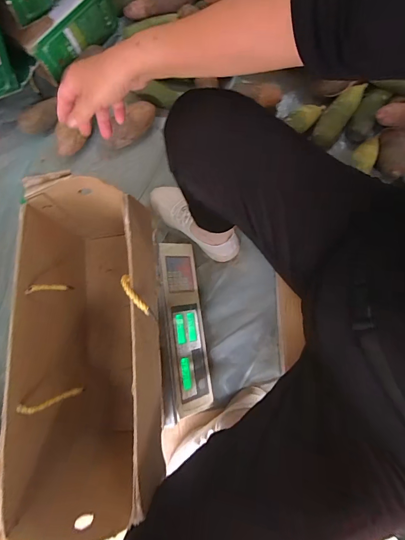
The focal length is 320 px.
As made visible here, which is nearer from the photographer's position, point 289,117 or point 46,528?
point 46,528

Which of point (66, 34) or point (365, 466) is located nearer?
point (365, 466)

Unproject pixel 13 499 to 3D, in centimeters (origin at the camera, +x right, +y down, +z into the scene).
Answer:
(-21.2, 24.7, 39.8)

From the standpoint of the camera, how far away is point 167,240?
762 millimetres

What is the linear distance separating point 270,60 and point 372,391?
37.5 centimetres

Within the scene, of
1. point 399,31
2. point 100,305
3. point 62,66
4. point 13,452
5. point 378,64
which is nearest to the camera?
point 399,31

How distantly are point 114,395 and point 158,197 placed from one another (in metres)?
0.416

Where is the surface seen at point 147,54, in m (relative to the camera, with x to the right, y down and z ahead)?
(-0.055, -0.219, 0.286)

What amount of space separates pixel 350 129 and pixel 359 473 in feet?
2.365

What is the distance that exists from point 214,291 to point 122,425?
0.332 meters

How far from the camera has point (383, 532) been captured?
0.396m

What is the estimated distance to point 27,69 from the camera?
27.28 inches

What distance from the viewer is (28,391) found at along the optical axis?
41.3 cm

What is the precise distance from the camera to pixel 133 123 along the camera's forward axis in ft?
2.400

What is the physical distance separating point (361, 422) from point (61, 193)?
0.458 meters

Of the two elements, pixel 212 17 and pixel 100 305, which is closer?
pixel 212 17

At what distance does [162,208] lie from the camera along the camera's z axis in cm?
73.3

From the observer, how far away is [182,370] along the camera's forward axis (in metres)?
0.671

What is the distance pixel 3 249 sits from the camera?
738mm

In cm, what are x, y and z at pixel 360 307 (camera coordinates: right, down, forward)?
(16.5, 3.2, 36.0)

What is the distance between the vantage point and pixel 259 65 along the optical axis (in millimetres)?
303

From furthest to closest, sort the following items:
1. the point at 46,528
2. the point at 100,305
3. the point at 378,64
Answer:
1. the point at 100,305
2. the point at 46,528
3. the point at 378,64

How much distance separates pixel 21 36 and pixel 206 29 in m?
0.635
